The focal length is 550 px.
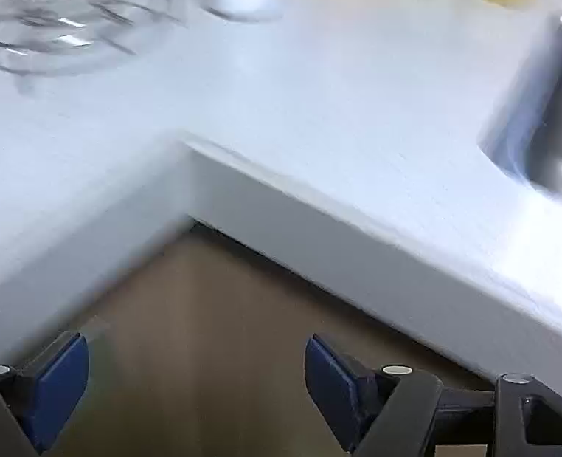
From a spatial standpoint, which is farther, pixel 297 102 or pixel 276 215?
pixel 297 102

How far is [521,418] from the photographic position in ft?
0.254

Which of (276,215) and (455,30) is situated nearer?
(276,215)

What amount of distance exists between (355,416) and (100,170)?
22.9 centimetres

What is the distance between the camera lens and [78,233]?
0.253 m

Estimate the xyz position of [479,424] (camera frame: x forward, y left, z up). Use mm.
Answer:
(87, -35, -34)

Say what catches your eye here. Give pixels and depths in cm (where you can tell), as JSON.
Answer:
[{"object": "counter", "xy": [262, 97], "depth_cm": 34.7}, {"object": "wire trivet", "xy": [71, 23]}]

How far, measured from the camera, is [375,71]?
0.386 metres

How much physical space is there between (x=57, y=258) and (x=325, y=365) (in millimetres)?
174

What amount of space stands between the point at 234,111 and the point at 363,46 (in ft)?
0.470

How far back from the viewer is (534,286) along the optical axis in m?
0.242

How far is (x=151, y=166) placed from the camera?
288 mm

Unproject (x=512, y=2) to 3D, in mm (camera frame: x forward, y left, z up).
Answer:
(526, -260, 239)

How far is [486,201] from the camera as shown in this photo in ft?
0.938

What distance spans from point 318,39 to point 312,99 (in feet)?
0.313

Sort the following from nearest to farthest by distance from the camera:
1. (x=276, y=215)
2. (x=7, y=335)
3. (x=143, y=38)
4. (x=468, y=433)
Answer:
(x=468, y=433), (x=7, y=335), (x=276, y=215), (x=143, y=38)

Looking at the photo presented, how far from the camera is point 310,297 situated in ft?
1.070

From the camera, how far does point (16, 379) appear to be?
0.302 ft
